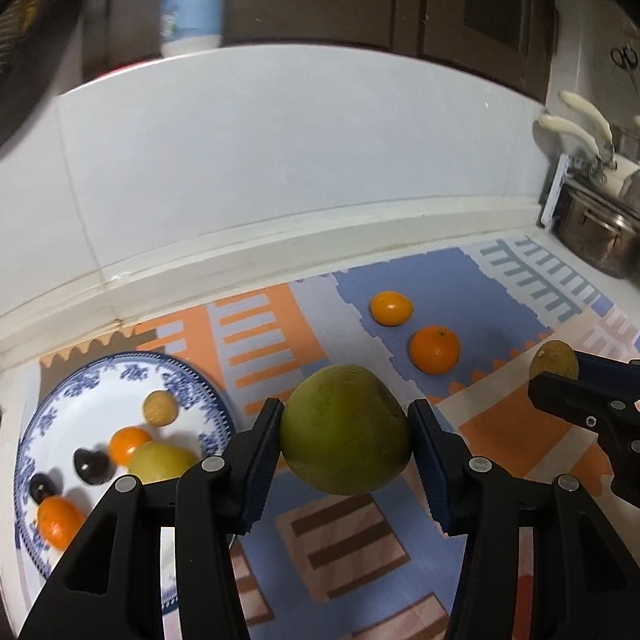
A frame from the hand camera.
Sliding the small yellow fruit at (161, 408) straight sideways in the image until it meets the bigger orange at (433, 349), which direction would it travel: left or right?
Right.
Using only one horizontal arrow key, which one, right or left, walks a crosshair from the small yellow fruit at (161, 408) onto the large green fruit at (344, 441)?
Right.
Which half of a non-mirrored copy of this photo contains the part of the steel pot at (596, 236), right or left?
Right.
